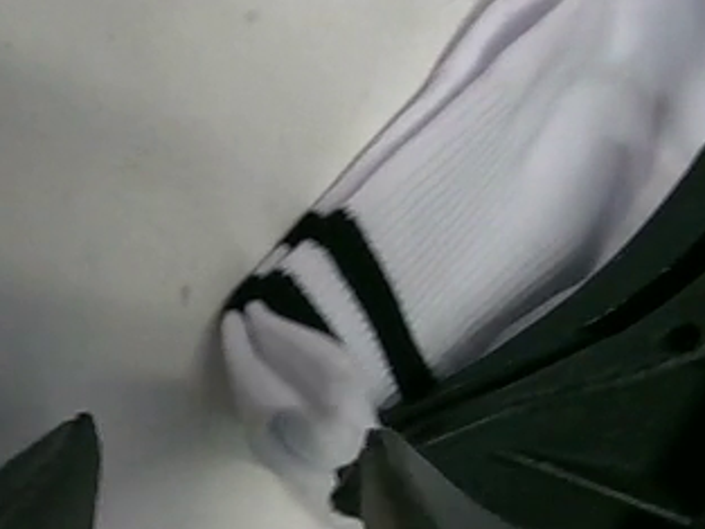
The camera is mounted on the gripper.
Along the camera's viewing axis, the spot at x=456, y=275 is 8.9 in out.
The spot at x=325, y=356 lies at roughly 7.3 in from the camera.
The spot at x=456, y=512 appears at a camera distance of 4.1 in.
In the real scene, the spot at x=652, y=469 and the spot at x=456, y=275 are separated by 2.6 in, point to point.
